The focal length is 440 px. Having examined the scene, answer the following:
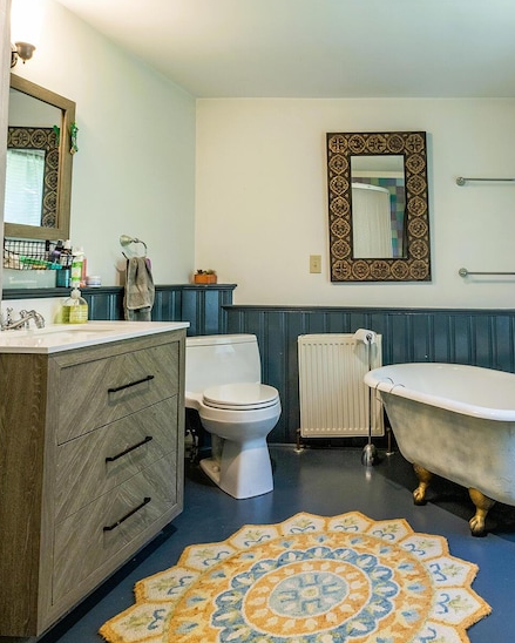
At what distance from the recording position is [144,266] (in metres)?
2.51

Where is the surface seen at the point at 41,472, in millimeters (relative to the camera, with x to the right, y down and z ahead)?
(-605, 428, 1292)

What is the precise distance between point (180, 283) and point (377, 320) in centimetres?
138

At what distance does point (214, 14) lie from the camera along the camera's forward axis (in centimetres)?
214

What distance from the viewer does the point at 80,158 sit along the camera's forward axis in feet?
7.42

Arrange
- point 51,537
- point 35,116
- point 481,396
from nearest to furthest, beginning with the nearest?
point 51,537
point 35,116
point 481,396

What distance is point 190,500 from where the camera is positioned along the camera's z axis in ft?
7.56

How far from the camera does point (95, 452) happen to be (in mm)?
1483

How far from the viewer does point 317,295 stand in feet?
10.1

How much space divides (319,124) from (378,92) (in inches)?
17.5

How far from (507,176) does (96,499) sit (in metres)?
3.09

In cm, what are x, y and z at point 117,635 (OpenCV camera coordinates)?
(-43, 98, 139)

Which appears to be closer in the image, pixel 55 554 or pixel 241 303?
pixel 55 554

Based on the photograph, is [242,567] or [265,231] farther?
[265,231]

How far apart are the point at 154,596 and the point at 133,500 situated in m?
0.33

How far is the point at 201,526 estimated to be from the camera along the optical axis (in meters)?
2.04

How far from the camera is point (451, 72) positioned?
2.58 m

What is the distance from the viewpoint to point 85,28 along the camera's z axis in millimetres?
2291

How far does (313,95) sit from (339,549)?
2.82 metres

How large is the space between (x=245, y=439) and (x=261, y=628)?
0.98 meters

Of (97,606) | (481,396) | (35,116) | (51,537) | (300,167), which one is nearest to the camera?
(51,537)

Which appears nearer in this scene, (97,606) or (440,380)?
(97,606)

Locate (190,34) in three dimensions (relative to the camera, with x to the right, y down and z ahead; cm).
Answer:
(-34, -150, 234)
